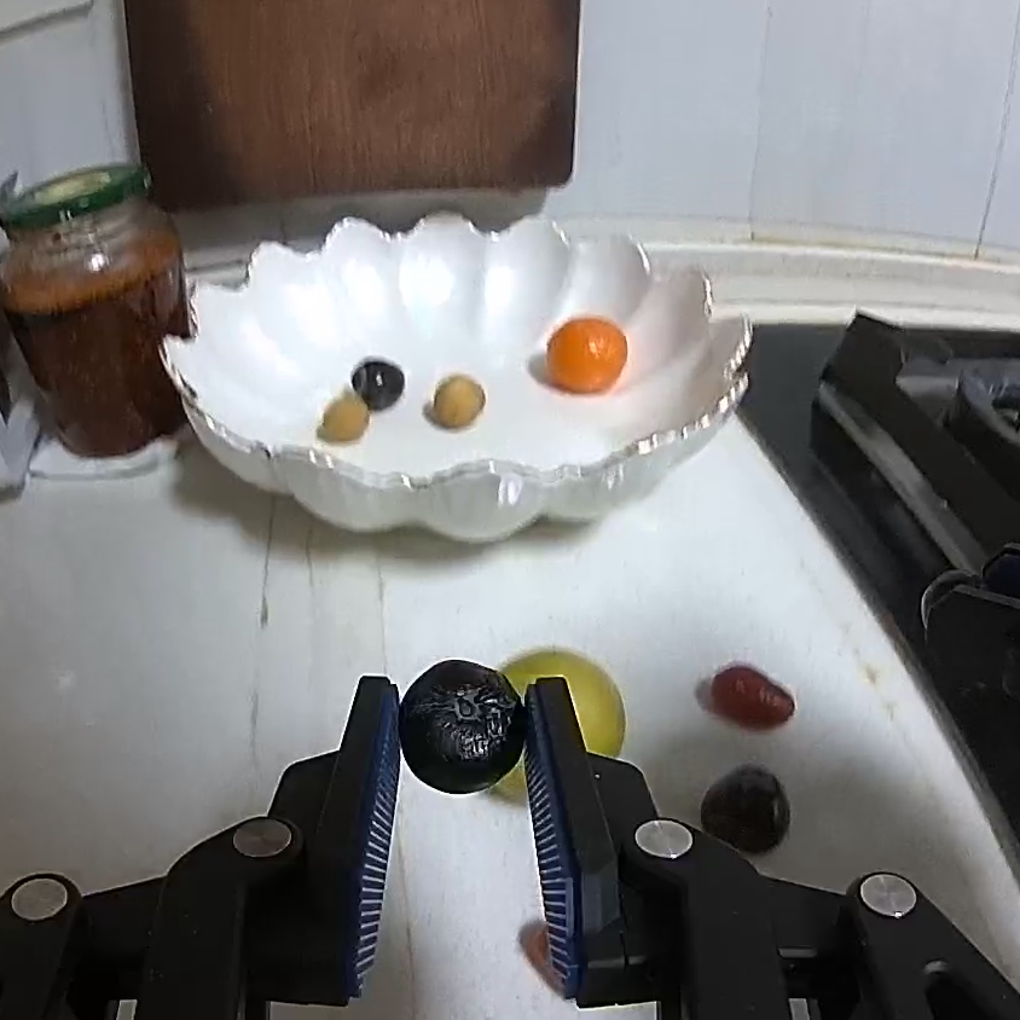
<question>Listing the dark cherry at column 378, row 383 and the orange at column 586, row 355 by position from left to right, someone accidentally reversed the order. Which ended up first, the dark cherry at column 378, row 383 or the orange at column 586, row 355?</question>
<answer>The orange.</answer>
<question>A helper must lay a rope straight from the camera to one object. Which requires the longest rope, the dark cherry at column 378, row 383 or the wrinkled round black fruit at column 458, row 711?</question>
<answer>The dark cherry.</answer>
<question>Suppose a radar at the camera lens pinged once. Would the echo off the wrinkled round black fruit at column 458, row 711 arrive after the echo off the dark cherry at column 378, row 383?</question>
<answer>No.</answer>
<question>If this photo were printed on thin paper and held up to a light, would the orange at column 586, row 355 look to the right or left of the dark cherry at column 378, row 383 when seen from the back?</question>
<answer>Left.</answer>
